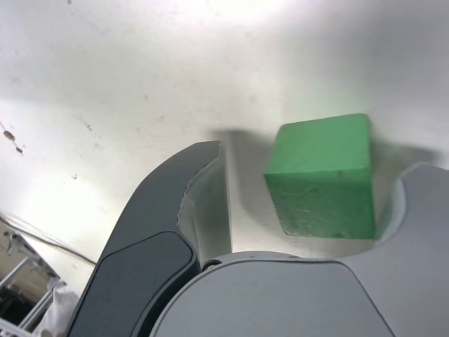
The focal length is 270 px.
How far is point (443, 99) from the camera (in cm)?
10.7
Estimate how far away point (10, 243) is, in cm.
278.5
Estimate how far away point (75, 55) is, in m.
0.158
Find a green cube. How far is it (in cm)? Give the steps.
Pixel: (323, 172)
Opposite edges: (266, 183), (371, 177)
Size in pixels = √((371 − 266)² + (183 − 177)²) = 105 px
True size ≈ 3.8 cm
Depth = focal length × true size ÷ size in pixels = 270 × 3.8 ÷ 105 = 9.8 cm
